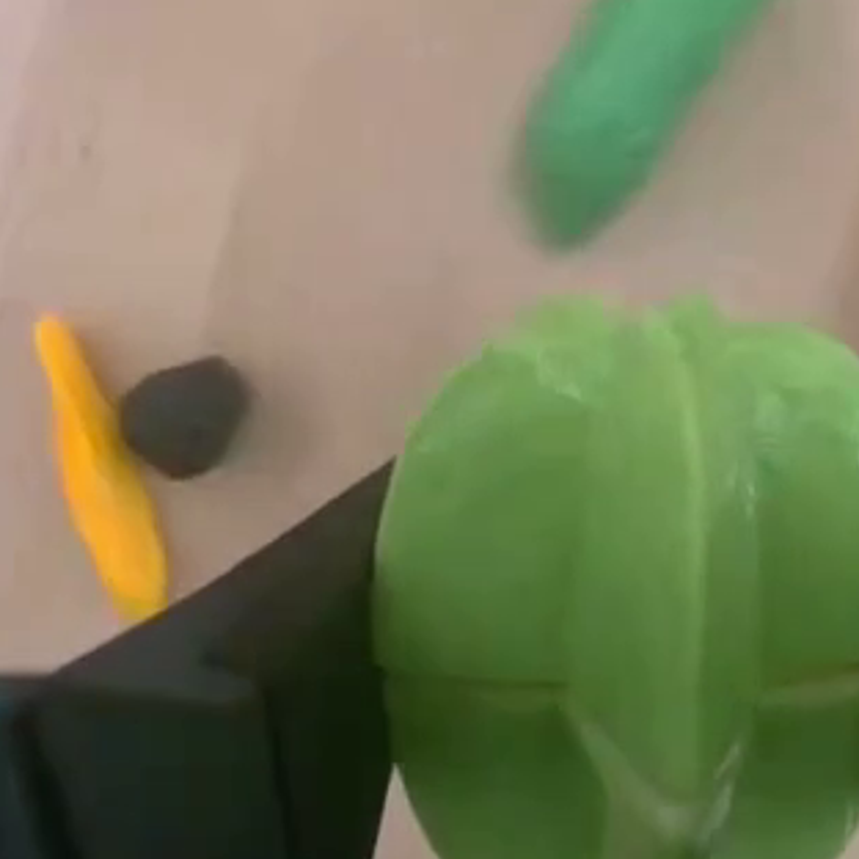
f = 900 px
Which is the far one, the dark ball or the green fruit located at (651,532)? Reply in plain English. The dark ball is further away.
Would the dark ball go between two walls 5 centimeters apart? yes
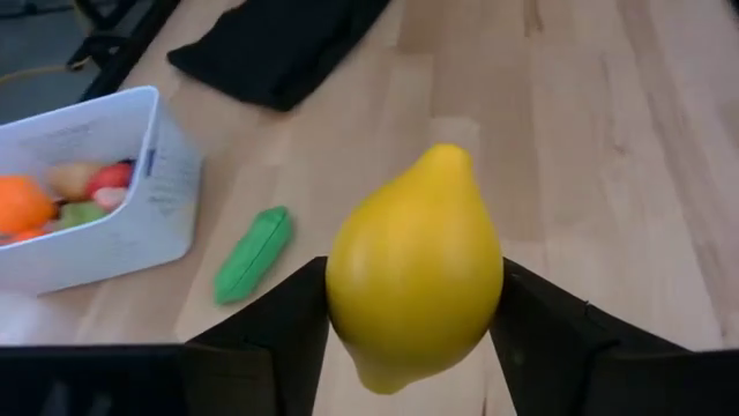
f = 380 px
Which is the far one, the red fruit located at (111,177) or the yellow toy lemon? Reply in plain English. The red fruit is further away.
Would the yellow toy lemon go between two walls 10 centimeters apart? yes
